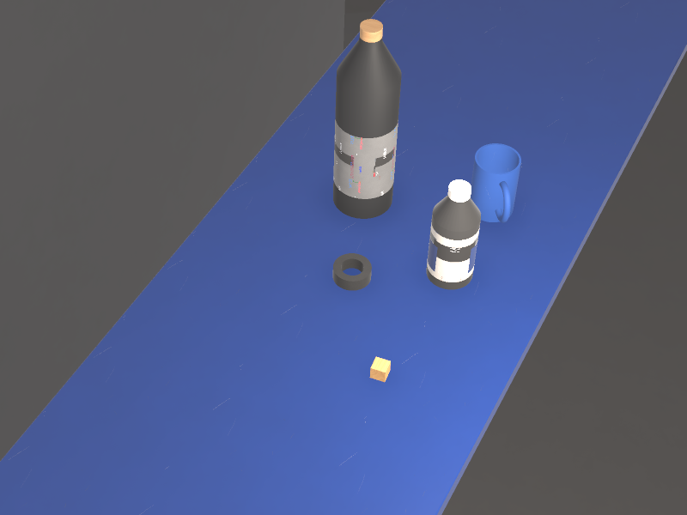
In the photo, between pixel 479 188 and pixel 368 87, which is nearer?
pixel 368 87

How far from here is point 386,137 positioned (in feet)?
5.864

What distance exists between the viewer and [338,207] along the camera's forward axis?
1897 millimetres

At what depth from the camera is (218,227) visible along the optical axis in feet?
6.129

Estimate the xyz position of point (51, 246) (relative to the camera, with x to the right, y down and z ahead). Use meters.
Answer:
(-0.475, -0.017, 2.106)

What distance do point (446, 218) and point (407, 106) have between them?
40.5 cm

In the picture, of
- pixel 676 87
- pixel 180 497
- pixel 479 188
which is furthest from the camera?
pixel 676 87

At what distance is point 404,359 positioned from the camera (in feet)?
5.604

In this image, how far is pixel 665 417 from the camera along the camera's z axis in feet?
9.268

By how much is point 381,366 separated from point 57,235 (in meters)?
0.700

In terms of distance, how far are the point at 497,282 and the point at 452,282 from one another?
68 mm

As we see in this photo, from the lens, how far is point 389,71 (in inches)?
67.83

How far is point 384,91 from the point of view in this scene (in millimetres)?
1724

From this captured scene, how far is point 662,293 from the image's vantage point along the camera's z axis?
3.078 metres

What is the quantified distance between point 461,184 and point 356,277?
0.200 metres

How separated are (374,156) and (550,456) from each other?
1166mm

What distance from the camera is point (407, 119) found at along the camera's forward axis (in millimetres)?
2046

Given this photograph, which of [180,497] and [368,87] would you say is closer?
[180,497]

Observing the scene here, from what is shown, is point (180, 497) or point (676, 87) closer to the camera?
point (180, 497)

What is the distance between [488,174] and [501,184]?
2.4cm

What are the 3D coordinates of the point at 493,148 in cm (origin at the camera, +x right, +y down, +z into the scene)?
(21.6, -15.7, 187.1)

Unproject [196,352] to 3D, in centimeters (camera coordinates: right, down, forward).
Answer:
(-19.4, 12.5, 170.7)

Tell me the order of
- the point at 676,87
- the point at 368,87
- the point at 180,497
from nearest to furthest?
the point at 180,497, the point at 368,87, the point at 676,87
